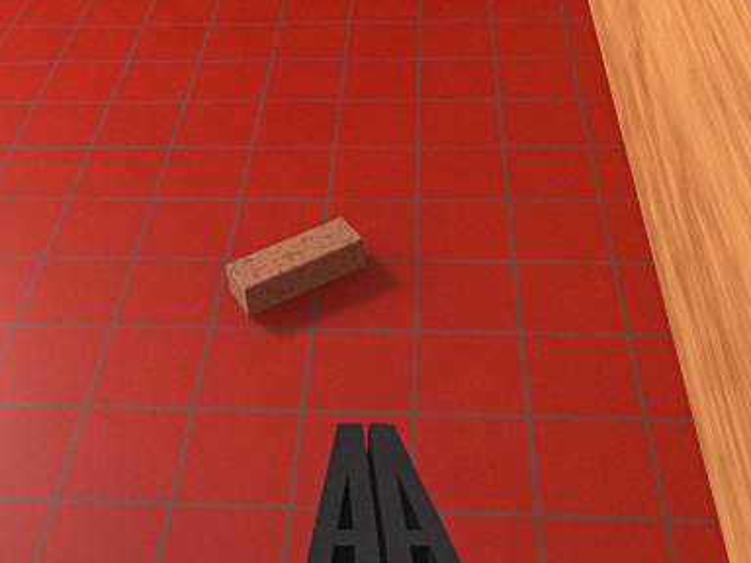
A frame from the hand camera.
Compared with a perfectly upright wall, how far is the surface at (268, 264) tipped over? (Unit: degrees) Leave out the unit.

89

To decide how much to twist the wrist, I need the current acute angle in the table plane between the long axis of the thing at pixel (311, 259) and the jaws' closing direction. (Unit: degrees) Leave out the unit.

29

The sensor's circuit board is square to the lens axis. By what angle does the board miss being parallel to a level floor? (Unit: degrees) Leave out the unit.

46

